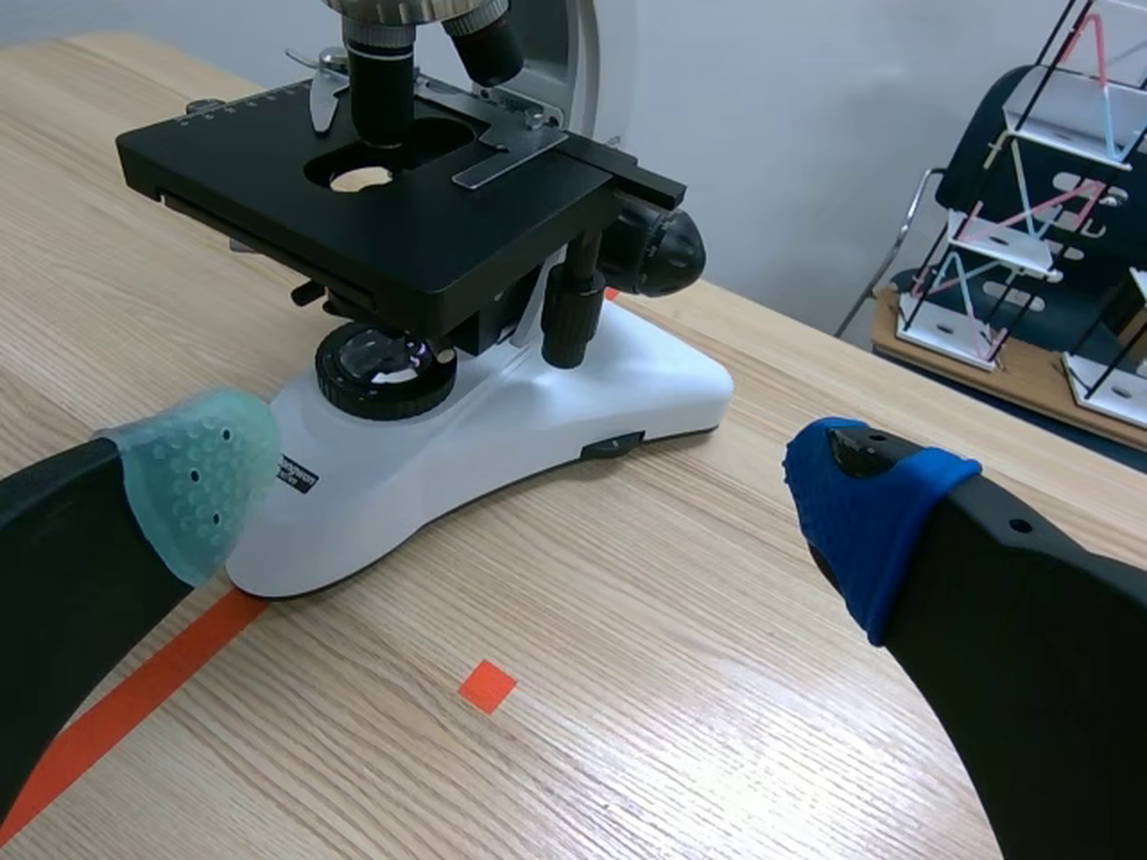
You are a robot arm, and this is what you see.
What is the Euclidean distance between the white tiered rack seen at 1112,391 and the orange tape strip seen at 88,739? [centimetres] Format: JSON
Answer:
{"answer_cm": 135.7}
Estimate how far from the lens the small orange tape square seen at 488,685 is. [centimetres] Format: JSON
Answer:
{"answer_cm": 31.3}
